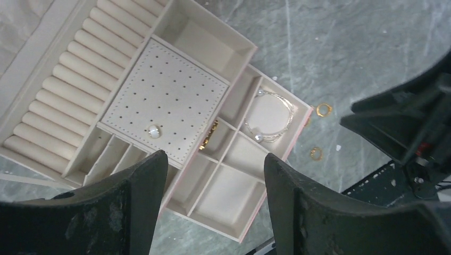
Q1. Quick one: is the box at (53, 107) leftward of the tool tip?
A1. yep

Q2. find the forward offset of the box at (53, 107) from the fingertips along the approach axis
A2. Measured along the approach axis, the fingertips are short of the box at (53, 107) by 7.8 cm.

